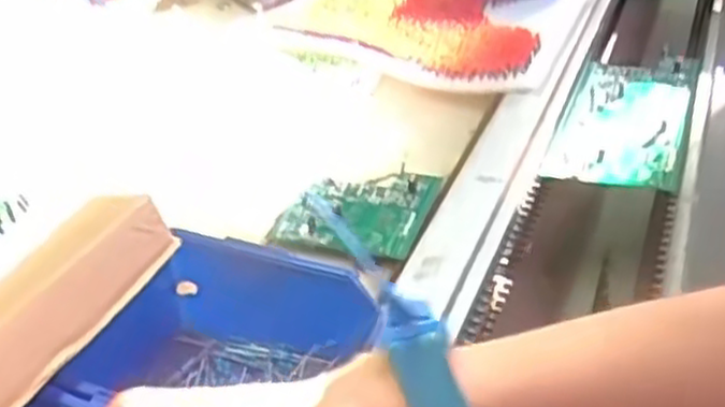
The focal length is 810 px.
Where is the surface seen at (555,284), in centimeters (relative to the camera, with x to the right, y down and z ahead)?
(17.0, 7.1, 71.4)

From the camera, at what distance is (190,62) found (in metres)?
0.713

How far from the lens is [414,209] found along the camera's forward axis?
559 mm

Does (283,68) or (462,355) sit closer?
(462,355)

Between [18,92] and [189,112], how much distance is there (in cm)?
14.0

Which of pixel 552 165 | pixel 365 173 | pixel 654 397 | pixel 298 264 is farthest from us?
pixel 365 173

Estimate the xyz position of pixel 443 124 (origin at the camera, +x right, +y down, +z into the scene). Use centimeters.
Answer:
(6.7, -6.6, 68.1)

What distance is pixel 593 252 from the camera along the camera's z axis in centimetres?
68.1

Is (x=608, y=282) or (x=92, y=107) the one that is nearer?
(x=608, y=282)

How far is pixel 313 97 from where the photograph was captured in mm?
709

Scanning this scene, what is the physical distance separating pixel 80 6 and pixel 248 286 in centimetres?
43.9

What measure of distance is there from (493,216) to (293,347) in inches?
6.36

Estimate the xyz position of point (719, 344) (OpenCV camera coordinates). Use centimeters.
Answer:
(12.6, 5.0, 28.7)

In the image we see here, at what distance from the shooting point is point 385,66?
0.719 meters

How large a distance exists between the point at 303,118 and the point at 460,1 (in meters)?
0.270

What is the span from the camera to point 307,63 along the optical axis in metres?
0.729

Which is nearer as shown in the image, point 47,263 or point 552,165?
point 47,263

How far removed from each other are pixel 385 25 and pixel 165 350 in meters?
0.472

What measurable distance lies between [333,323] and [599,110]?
328mm

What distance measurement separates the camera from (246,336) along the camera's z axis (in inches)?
17.93

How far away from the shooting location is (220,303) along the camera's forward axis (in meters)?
0.453

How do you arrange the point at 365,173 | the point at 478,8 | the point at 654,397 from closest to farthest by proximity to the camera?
1. the point at 654,397
2. the point at 365,173
3. the point at 478,8

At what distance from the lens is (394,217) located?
1.813ft
